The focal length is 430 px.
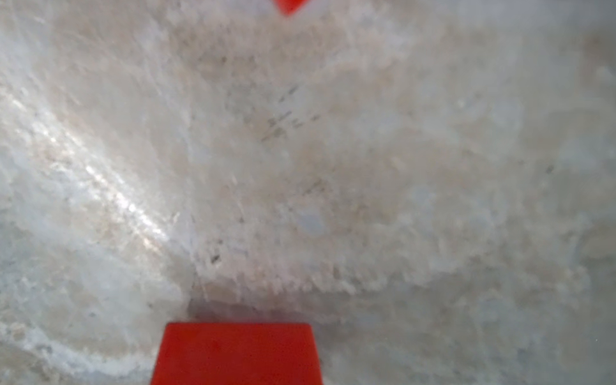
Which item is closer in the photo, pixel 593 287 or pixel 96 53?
pixel 96 53

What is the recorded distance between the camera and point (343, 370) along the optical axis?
10.5 cm

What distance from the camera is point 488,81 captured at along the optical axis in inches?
3.33

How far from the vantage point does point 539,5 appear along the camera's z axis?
81mm

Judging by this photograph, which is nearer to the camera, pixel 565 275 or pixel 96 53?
pixel 96 53

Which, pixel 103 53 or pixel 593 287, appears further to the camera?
pixel 593 287

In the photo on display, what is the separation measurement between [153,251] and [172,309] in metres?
0.014

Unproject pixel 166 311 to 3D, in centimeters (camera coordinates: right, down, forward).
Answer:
(-3.3, 2.6, 9.7)

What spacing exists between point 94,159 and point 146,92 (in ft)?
0.058

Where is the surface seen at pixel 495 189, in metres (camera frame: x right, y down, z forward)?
(0.036, -0.001, 0.092)

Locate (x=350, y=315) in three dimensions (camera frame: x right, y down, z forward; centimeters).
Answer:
(0.9, 2.6, 10.0)

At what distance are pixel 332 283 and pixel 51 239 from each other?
2.49 inches

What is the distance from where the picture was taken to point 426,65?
8.3 cm

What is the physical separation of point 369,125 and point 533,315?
0.054 m

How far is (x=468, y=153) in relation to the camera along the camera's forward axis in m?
0.089

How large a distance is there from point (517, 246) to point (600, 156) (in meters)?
0.022

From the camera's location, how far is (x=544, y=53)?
0.275ft

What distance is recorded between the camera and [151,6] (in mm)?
75

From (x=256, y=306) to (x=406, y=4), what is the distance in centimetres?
6.6

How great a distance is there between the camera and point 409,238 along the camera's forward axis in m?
0.094

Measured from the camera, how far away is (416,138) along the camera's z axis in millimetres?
87
